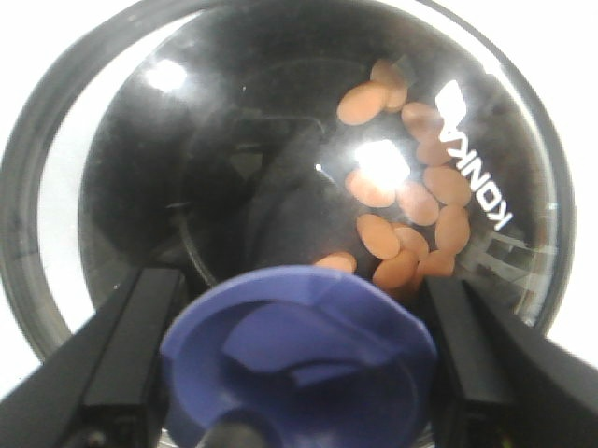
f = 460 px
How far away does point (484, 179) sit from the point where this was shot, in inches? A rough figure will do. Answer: It's about 9 inches away.
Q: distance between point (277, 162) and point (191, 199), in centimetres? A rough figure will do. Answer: roughly 5 centimetres
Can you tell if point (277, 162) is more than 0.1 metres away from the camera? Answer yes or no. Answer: yes
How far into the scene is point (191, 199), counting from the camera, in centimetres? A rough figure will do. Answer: That's 25 centimetres.
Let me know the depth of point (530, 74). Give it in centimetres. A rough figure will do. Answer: About 24 centimetres.
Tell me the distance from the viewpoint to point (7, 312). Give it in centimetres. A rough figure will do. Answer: I'd estimate 26 centimetres.
